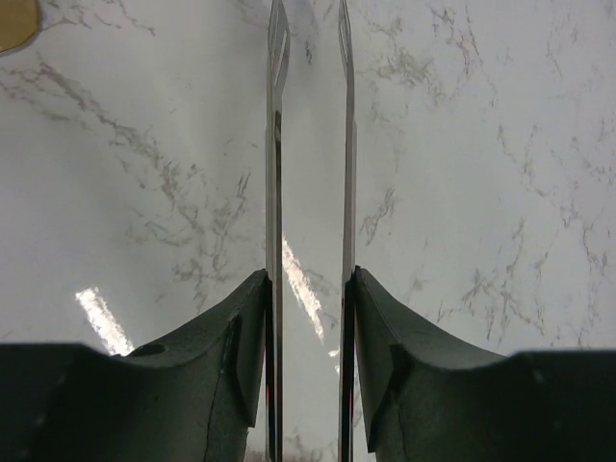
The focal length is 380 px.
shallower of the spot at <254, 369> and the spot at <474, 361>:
The spot at <474, 361>
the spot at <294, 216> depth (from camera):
0.225 meters
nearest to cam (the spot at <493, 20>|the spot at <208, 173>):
The spot at <208, 173>
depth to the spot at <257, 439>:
0.230 meters
